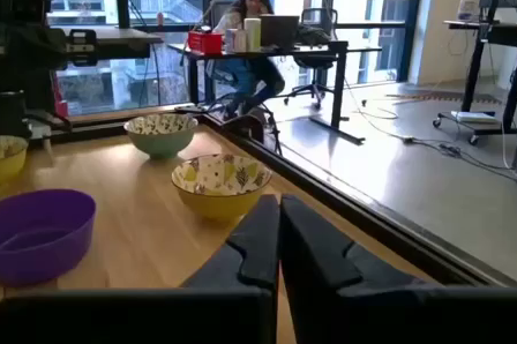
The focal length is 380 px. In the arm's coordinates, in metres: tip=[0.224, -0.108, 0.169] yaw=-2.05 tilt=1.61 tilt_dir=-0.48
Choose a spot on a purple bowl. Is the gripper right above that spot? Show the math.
Purple bowl: at (27, 236)
Spot straight below the gripper: below the picture
Gap right in the picture ~ -0.248 m
Gap up in the picture ~ 0.256 m
Picture right, in the arm's axes = (cos(yaw), sin(yaw)) = (cos(-2.05), sin(-2.05)) = (-0.461, -0.887)
Picture up, in the arm's axes = (-sin(yaw), cos(yaw)) = (0.887, -0.461)
Move = gap right * picture right + gap up * picture up = -0.248 * (-0.461, -0.887) + 0.256 * (0.887, -0.461) = (0.341, 0.102) m
Target = tip + move = (0.224, -0.108) + (0.341, 0.102) = (0.565, -0.006) m
Length of the move = sqrt(0.341**2 + 0.102**2) = 0.356 m
Lined up (within 0.02 m)? 0.356 >= 0.02, so no
